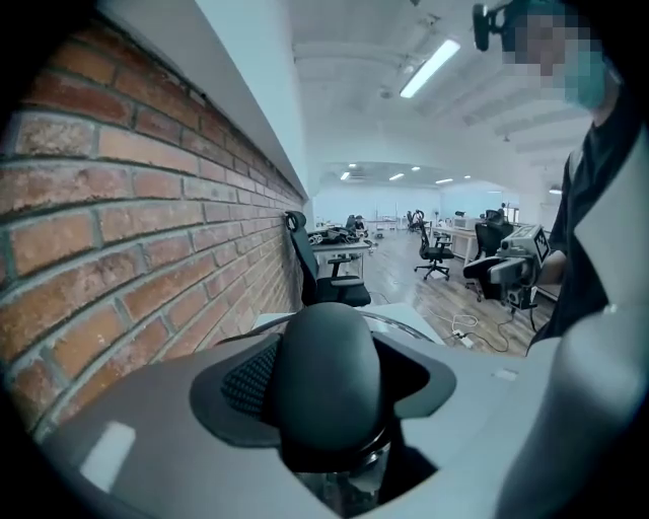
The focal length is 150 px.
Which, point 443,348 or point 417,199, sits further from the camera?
point 417,199

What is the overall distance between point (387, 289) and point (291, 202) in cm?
178.9

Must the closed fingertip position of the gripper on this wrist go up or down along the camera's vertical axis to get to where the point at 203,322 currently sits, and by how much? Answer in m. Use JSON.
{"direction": "down", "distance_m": 0.087}

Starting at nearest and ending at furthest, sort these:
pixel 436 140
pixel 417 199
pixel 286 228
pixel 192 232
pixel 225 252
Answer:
pixel 192 232, pixel 225 252, pixel 286 228, pixel 436 140, pixel 417 199

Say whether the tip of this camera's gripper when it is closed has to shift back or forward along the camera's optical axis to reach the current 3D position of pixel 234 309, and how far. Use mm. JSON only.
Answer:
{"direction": "forward", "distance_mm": 298}

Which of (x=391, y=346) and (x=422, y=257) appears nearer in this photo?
(x=391, y=346)

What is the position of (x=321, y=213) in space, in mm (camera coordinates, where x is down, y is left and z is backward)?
(-1820, 40, -5890)

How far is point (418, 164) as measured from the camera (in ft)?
8.78

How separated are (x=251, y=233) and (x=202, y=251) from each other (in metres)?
0.29

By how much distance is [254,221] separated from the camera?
0.60 metres

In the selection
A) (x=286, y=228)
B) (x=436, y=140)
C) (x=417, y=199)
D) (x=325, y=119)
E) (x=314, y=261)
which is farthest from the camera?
(x=417, y=199)

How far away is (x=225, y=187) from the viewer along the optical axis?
1.285 feet

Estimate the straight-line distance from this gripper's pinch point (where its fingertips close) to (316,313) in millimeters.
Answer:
17

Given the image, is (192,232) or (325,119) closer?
(192,232)

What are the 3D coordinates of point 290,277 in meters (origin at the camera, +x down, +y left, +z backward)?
(0.149, 0.268, -1.241)

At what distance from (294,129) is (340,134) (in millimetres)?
2065

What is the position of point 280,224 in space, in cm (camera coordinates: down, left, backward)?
(-24.6, 30.0, -104.2)

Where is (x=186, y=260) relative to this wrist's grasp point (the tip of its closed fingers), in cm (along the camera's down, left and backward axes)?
(-5.2, 28.3, -13.7)

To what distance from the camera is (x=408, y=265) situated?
2960mm

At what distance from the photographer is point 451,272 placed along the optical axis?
94.38 inches

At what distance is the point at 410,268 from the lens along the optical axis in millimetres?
2810

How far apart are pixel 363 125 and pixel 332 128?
0.64m

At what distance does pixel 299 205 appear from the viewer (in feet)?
7.16

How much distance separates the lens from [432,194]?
488.0cm

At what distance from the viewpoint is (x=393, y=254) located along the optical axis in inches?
144.21

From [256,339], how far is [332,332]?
53mm

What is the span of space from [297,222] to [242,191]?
0.58 meters
